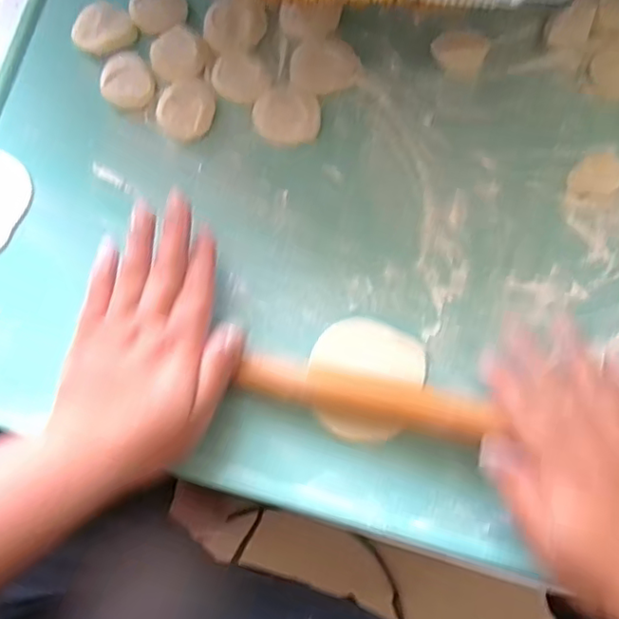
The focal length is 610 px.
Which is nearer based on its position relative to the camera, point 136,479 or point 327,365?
point 136,479

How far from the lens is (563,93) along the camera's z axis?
398 mm

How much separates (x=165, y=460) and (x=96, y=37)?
28.0cm

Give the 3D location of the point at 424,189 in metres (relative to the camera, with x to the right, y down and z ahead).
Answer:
(0.072, -0.075, 0.380)

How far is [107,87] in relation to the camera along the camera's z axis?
389 mm

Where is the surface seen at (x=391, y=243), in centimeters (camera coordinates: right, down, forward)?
(5.1, -4.1, 37.5)

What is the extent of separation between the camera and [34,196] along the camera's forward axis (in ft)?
1.25

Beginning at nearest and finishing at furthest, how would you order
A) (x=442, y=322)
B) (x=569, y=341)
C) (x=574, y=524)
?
1. (x=574, y=524)
2. (x=569, y=341)
3. (x=442, y=322)

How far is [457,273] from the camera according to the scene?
37.1 centimetres

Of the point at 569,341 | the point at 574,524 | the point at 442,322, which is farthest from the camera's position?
the point at 442,322

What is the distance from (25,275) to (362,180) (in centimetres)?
21.6

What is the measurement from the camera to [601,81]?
0.40m

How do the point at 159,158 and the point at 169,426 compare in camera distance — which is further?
the point at 159,158

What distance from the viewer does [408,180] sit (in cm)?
38.2

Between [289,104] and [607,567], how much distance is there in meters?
0.31

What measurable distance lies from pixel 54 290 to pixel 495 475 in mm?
275

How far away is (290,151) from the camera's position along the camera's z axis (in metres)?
0.39

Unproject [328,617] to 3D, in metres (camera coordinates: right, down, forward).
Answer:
(0.010, 0.170, 0.334)

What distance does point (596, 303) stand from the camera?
0.37 metres

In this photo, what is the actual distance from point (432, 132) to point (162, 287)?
196mm

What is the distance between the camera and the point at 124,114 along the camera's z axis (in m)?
0.39

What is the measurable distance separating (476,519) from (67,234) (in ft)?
0.97
